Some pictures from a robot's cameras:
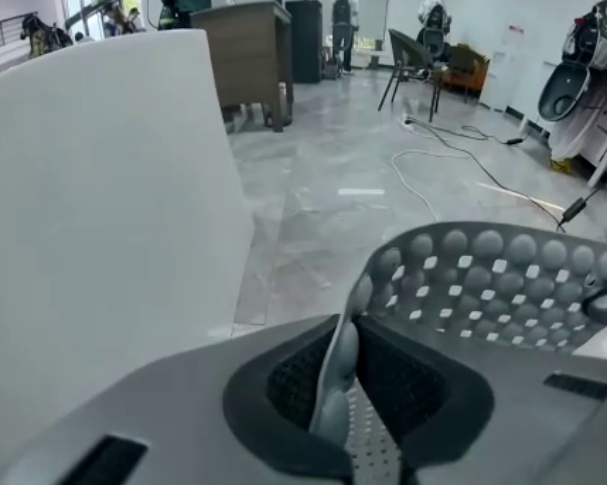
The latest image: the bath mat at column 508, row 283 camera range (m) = 0.11
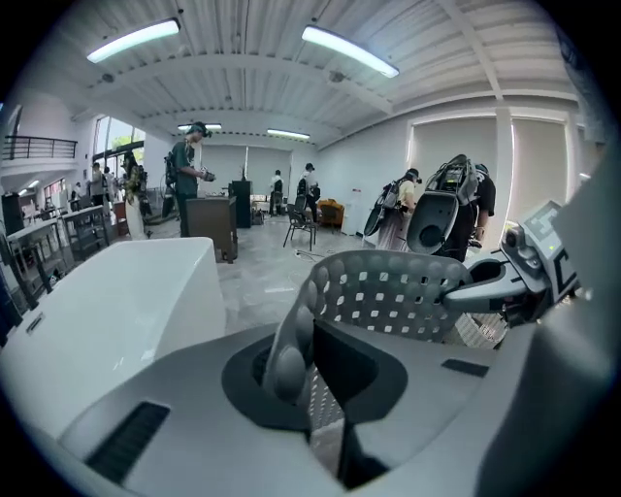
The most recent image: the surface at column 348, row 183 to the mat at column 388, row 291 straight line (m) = 3.92
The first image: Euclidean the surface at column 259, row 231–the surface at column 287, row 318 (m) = 0.31
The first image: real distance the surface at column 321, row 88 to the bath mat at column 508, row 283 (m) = 2.61
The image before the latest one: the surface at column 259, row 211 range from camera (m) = 0.79
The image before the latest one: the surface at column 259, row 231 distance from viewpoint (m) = 0.72
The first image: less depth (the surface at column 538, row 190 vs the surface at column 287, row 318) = surface at column 287, row 318
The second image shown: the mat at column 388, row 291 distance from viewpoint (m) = 0.16
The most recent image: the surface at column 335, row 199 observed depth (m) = 4.13
